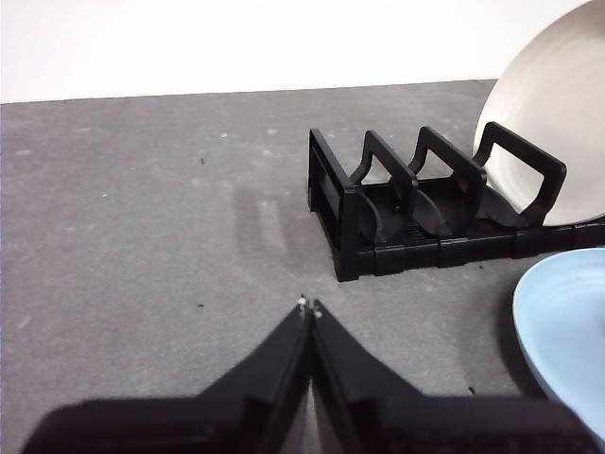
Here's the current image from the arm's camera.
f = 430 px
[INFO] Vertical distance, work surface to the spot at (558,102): 0.096 m
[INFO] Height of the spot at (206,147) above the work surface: 0.000 m
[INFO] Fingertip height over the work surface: 0.117 m
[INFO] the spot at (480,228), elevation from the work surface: 0.015 m
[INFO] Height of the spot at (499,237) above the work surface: 0.020 m
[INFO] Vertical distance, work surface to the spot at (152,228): 0.000 m
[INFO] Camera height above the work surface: 0.212 m
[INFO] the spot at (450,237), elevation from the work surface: 0.022 m
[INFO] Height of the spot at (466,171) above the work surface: 0.070 m
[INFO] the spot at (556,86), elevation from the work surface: 0.107 m
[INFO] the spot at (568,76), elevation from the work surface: 0.116 m
